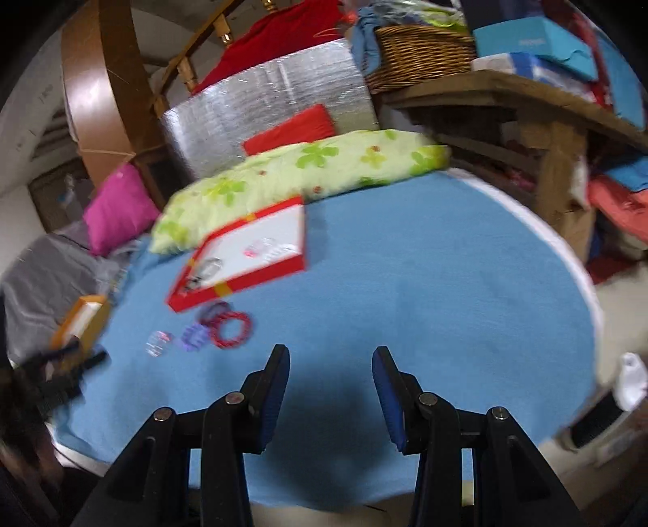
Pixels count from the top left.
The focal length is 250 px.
depth offset point (154, 215) relative to point (168, 244) = 23 cm
point (258, 258) range from camera = 43 cm
deeper object, point (349, 114) vs point (218, 200) = point (349, 114)
closer to viewer point (465, 345) vs point (358, 219) = point (465, 345)
